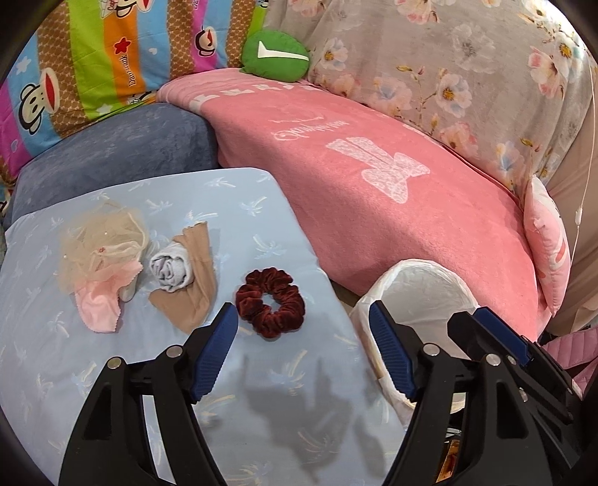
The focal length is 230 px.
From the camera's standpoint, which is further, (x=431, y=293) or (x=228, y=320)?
(x=431, y=293)

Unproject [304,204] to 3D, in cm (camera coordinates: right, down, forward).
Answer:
(0.1, -8.5, 48.6)

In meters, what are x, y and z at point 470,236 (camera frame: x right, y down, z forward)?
(0.355, -0.016, 0.399)

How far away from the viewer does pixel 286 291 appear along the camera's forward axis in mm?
255

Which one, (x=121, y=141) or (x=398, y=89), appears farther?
(x=398, y=89)

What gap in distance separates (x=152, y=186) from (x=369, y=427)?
1.619 ft

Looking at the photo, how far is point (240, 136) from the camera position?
52.3 cm

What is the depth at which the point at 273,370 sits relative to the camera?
21.4 centimetres

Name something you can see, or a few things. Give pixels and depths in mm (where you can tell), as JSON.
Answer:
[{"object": "scrunchie", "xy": [270, 302]}, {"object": "bin", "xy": [419, 287], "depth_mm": 379}, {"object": "sofa blanket", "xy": [374, 209], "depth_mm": 395}, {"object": "blue cloth", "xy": [261, 209], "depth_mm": 367}, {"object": "rolled cloth", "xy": [170, 268], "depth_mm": 211}]

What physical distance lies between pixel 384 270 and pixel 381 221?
100 mm

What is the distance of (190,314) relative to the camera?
0.211m

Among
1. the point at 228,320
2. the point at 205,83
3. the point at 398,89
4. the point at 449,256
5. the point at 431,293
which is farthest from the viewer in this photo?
the point at 398,89

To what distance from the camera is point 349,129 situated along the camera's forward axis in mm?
600

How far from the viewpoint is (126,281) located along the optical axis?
204 millimetres

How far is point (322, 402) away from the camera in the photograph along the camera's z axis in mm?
199

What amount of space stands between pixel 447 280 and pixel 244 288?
33.4 cm

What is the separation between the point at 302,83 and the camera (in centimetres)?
99.0

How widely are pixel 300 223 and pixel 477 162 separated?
796 mm
